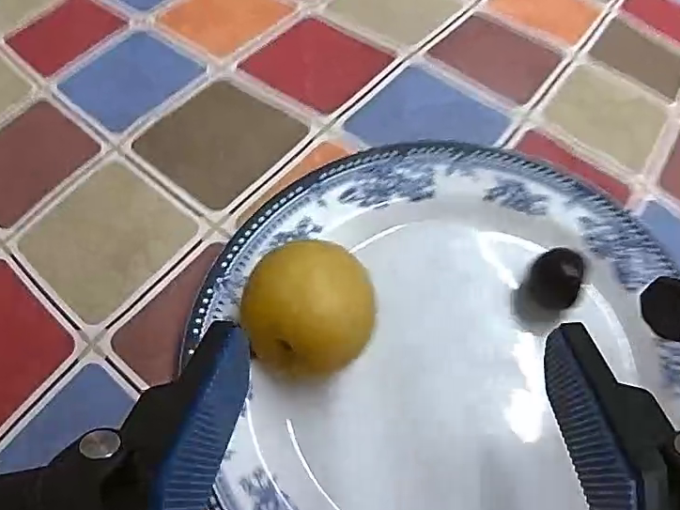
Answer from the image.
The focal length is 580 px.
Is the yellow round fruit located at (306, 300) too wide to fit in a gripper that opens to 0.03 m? yep
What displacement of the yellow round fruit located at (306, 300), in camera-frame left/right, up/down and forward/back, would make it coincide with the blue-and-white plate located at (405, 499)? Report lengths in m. right: 0.032; down: 0.075; forward: 0.001
